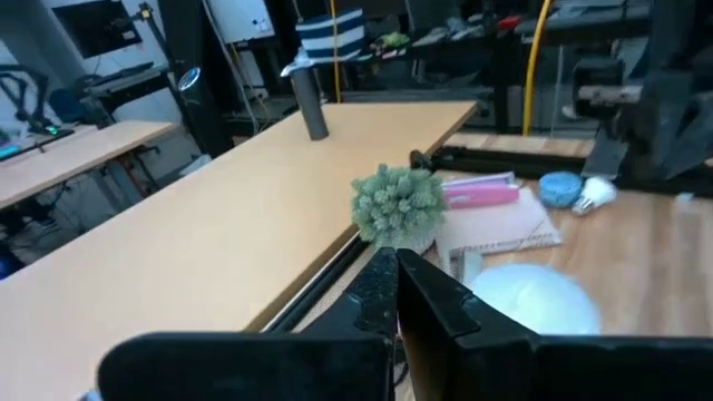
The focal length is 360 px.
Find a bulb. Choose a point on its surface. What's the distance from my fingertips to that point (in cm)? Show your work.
Where the fingertips would meet: at (393, 267), depth ~ 11.0 cm
Bulb: at (597, 195), depth ~ 54.7 cm
Forward = object depth - fingertip depth = 54.7 - 11.0 = 43.7 cm
Right of the fingertips ~ 35.4 cm
Down from the fingertips ~ -3.2 cm
Distance = sqrt(forward**2 + right**2 + down**2) = sqrt(43.7**2 + 35.4**2 + (-3.2)**2) = 56.3 cm
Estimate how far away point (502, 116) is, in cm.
232.8
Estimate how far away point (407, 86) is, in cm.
312.6
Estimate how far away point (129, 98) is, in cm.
287.4
